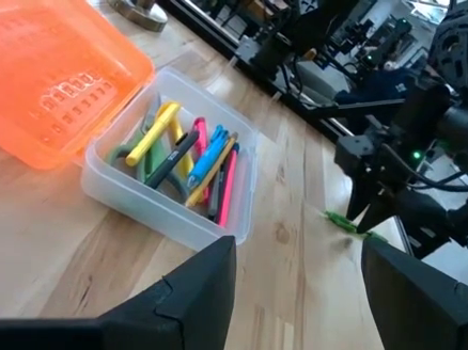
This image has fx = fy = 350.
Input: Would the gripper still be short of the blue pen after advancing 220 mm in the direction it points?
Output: yes
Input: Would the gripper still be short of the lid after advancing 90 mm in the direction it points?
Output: yes
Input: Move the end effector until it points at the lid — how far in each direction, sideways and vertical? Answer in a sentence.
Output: In its own frame, the gripper should go toward the lid by 210 mm left and 56 mm up.
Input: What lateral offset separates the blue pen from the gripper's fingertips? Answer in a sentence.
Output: For the fingers to line up with the blue pen, the hand should shift 69 mm left.
